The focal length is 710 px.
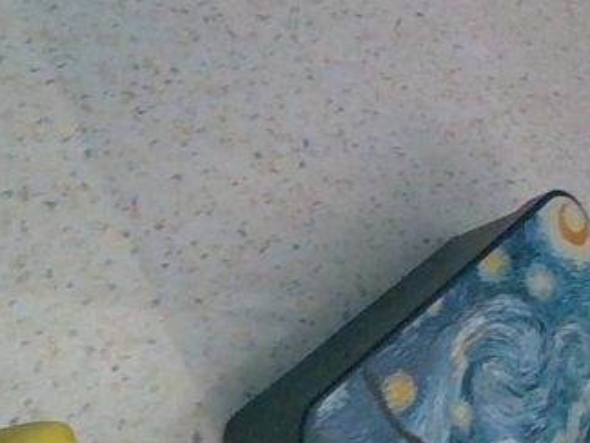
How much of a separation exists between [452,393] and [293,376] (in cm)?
6.8

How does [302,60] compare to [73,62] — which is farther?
[302,60]

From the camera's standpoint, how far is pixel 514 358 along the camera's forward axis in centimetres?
26.7

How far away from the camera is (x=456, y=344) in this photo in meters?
0.26

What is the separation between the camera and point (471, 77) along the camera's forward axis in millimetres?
406

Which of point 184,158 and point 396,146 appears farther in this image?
point 396,146

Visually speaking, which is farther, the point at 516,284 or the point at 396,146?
the point at 396,146

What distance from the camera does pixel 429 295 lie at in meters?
0.26

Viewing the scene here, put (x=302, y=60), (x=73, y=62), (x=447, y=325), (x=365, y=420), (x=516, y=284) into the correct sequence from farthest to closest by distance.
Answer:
(x=302, y=60) → (x=73, y=62) → (x=516, y=284) → (x=447, y=325) → (x=365, y=420)

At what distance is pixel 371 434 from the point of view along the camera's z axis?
232 millimetres

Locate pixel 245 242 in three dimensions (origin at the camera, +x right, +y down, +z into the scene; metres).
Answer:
(-0.020, 0.009, 0.315)

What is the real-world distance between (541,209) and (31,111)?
0.21m

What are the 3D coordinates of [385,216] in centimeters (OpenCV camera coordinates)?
(4.6, -0.2, 35.1)

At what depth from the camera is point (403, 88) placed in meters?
0.38

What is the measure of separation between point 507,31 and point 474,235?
0.17 metres

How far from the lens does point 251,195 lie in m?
0.32

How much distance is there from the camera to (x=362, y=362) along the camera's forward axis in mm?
238

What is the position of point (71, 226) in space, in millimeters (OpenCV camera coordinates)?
(-84, 2, 286)

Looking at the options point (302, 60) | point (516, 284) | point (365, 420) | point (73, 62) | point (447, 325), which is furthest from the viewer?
point (302, 60)

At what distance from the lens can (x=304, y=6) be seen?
0.36m

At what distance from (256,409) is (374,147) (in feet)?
0.49

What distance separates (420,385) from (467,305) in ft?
0.12

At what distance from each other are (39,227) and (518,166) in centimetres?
26.0
